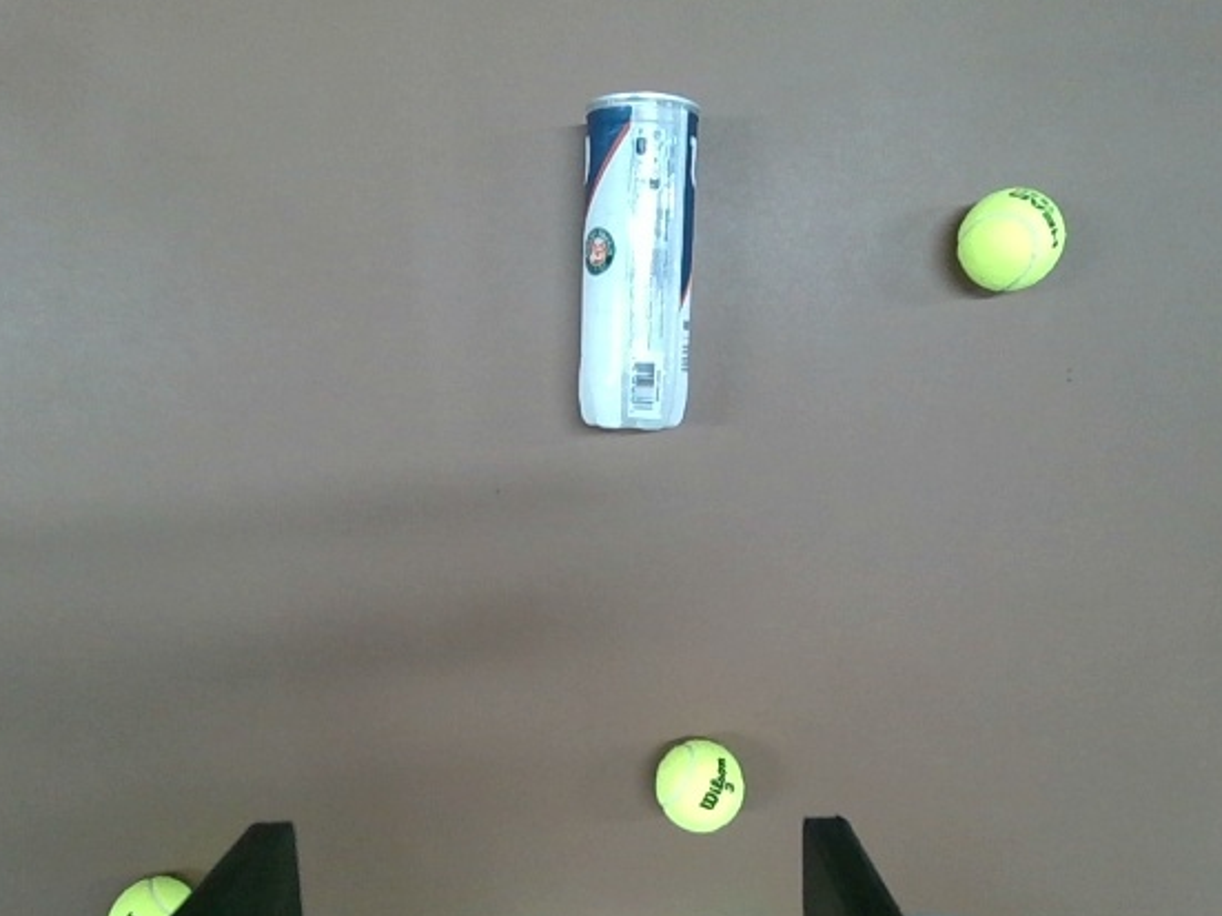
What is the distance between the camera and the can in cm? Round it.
54

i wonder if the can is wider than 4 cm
yes

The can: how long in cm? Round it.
21

